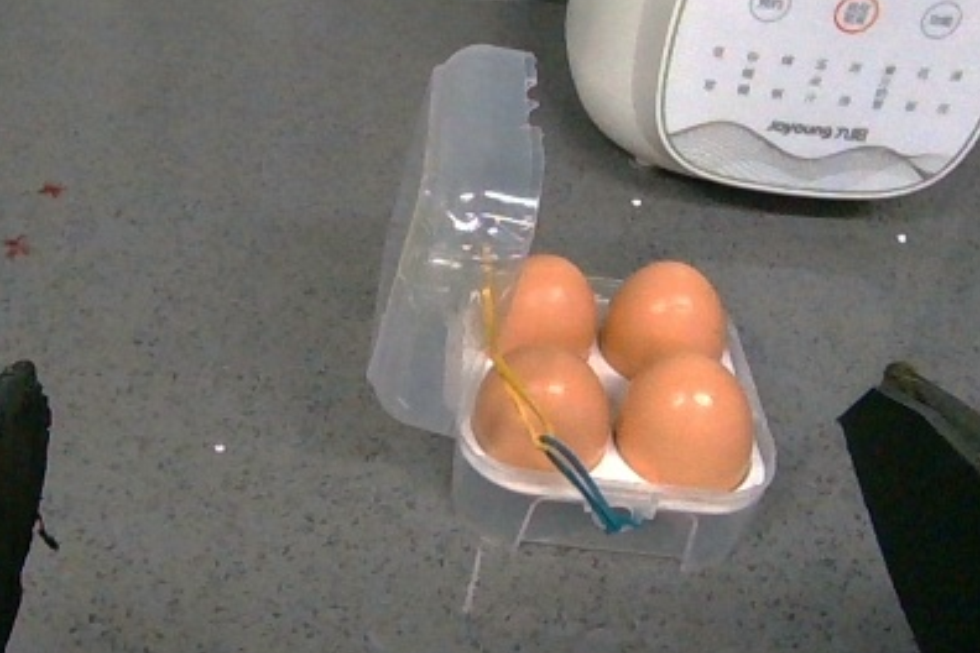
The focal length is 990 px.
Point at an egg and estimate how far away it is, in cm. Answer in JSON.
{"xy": [684, 431], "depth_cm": 28.8}
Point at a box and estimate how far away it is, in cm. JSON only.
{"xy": [464, 226], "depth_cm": 24.9}
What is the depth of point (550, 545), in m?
0.311
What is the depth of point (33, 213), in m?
0.460
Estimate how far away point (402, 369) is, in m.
0.284
